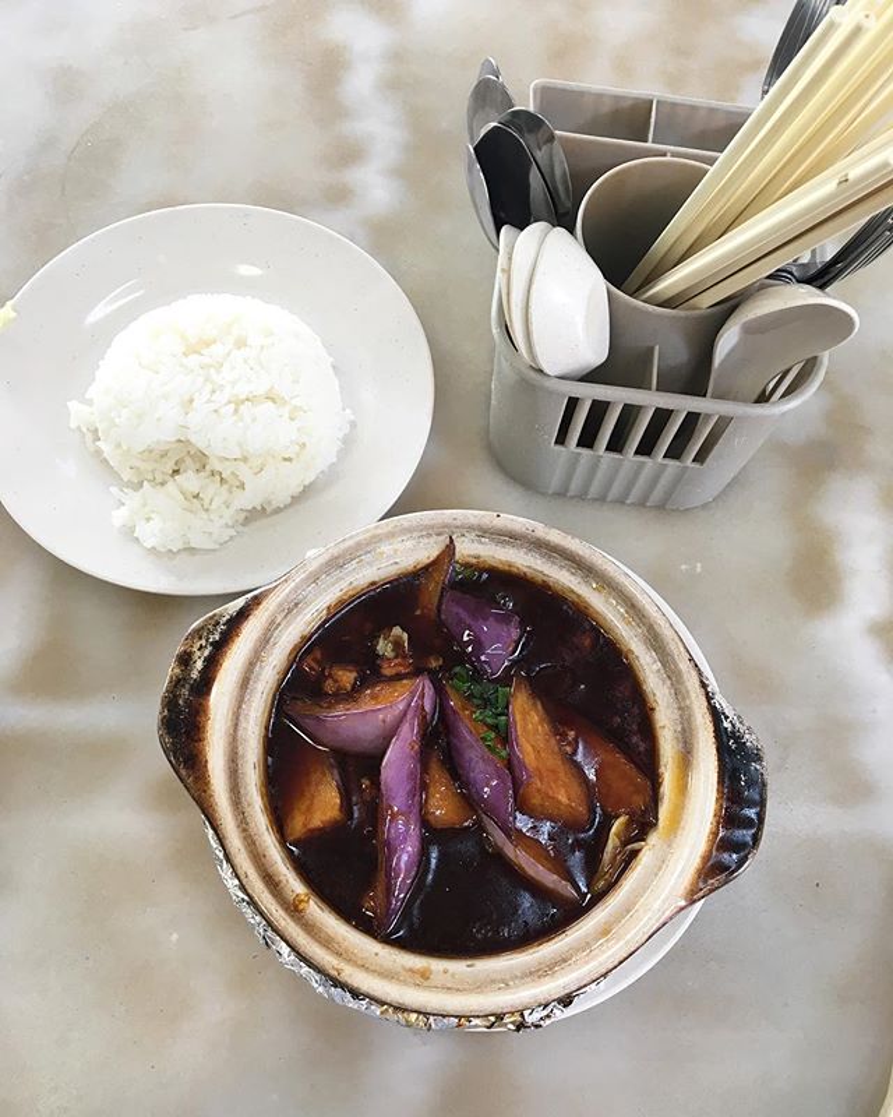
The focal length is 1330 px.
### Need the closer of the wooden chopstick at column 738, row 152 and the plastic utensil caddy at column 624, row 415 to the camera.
The wooden chopstick

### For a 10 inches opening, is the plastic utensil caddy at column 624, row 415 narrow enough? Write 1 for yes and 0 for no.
1

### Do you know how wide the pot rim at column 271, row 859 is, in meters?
0.225 meters

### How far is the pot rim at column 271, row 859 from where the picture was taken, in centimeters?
52.8 centimeters

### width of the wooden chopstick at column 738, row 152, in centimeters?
0.8 centimeters

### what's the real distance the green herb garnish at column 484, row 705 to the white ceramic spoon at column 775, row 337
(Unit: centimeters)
20.2 centimeters

